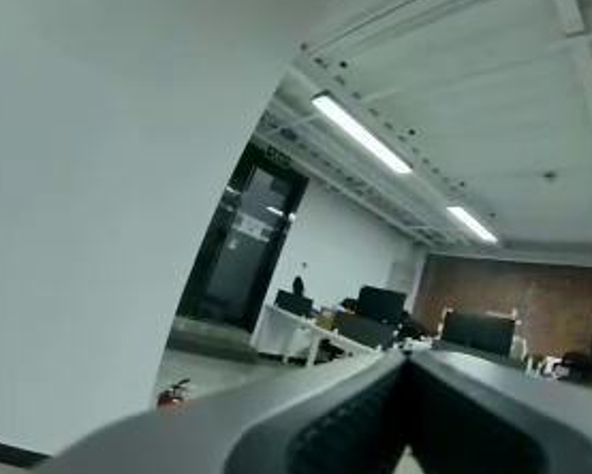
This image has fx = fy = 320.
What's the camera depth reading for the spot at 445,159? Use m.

3.1 m

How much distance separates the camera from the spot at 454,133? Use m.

2.6 m

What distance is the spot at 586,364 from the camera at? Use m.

2.2 m

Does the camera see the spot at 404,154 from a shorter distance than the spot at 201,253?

yes

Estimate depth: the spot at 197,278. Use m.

3.8 m

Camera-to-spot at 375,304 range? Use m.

3.0 m

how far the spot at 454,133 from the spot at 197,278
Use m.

3.1 m

